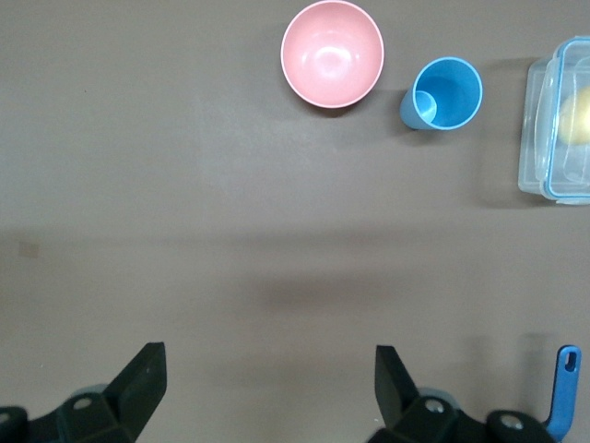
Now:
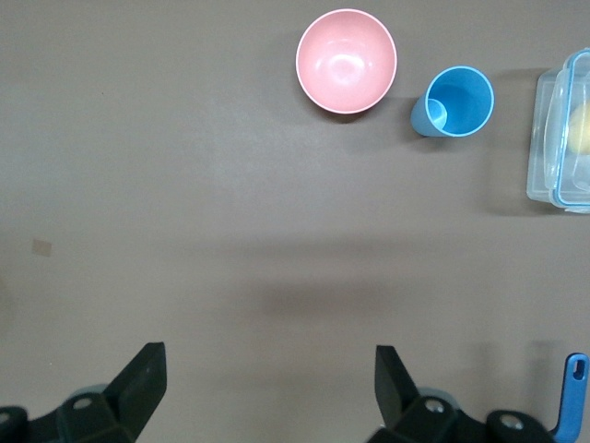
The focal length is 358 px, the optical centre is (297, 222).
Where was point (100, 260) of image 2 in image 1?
[88, 261]
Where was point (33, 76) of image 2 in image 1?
[13, 74]
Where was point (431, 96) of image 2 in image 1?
[420, 88]
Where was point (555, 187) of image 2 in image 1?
[546, 179]
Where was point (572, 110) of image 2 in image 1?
[563, 100]
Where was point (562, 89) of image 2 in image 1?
[552, 79]
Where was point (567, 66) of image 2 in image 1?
[557, 55]
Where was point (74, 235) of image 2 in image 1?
[61, 237]
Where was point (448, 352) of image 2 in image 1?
[441, 346]
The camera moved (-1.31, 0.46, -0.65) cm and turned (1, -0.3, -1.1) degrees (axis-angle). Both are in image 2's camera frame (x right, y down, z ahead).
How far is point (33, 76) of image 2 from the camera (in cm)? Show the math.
Match in image 1: (13, 74)
Lens distortion: small
With the camera's turn undone = (13, 74) rotated by (-1, 0.3, 1.1) degrees = (21, 77)
Parallax in x = 21 - 33 = -12 px
Pixels from centre = 21 - 297 = -276 px
Depth = (focal length * move right - pixels from centre * move ahead) / parallax = (358 * (-1.31) - (-276) * (-0.65)) / (-12) = (-468.98 - 179.4) / (-12) = -648.38 / (-12) = 54.0 cm
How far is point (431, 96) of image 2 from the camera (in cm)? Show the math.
Match in image 1: (420, 88)
Lens distortion: small
With the camera's turn undone = (420, 88) rotated by (-1, 0.3, 1.1) degrees = (424, 97)
Parallax in x = 424 - 431 = -7 px, too small to triangulate
Depth: about 51.9 cm
